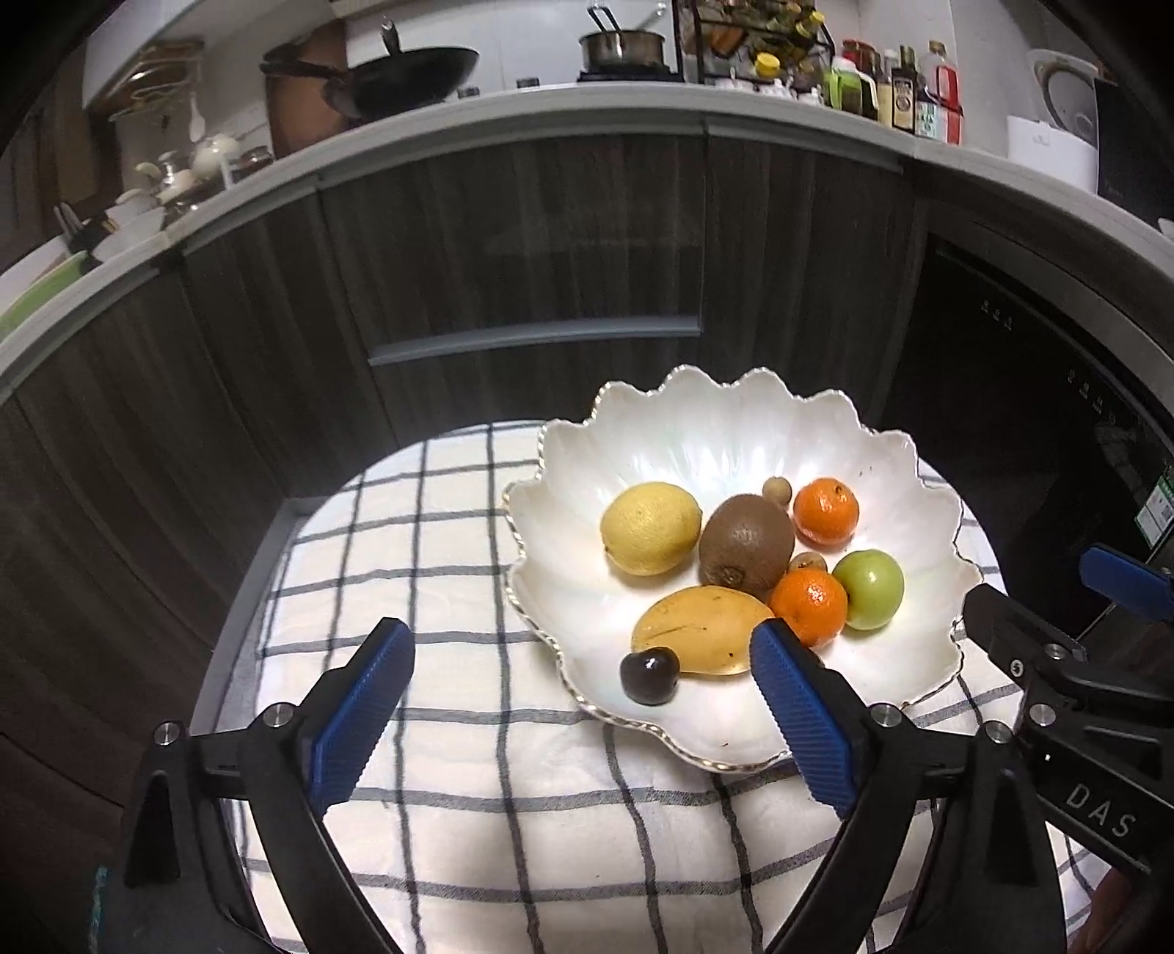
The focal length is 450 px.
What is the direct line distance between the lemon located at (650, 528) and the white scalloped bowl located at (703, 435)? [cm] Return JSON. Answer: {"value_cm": 12.6}
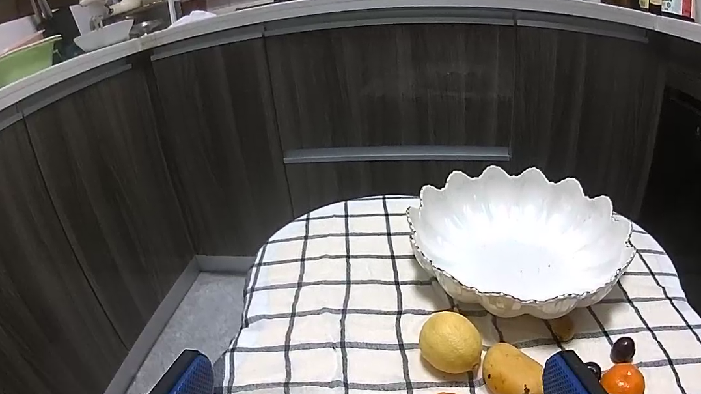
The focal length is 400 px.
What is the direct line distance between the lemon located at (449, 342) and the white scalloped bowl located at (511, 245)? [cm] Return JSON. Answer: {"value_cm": 23.0}
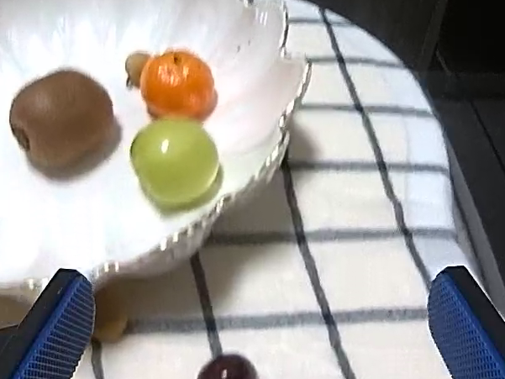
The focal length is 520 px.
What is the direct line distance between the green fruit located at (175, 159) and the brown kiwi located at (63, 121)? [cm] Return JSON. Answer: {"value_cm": 7.4}
